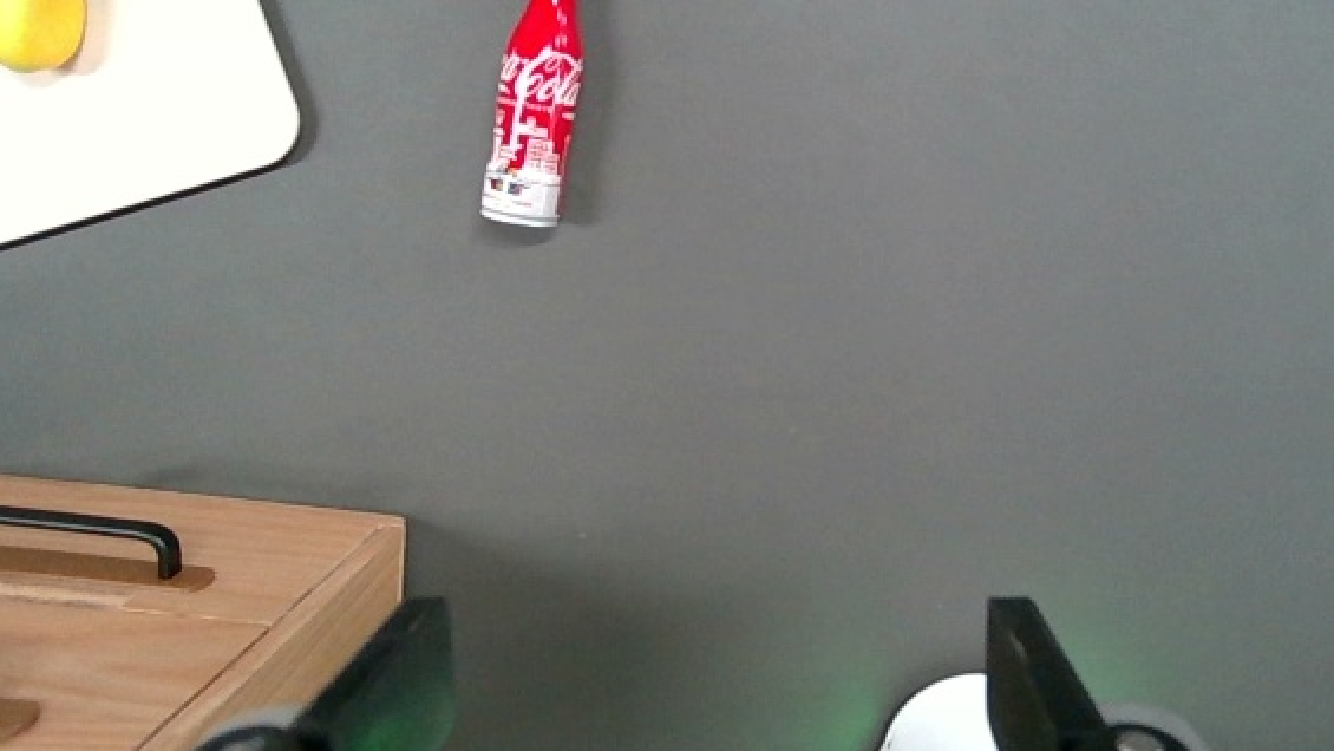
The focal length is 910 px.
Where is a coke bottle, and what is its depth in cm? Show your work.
Position in the image: (532, 79)
Opposite edges: (499, 76), (578, 89)
Apparent span = √((578 − 499)² + (89 − 76)²) = 80 px
Physical span ≈ 5.2 cm
Distance from the camera = focal length × physical span ÷ apparent span = 910 × 5.2 ÷ 80 = 59.1 cm
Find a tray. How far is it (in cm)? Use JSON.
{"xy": [168, 17], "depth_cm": 62.7}
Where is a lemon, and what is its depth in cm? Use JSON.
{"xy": [36, 3], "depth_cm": 58.5}
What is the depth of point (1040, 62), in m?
0.64
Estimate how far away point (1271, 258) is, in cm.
66.1
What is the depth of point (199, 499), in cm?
65.2
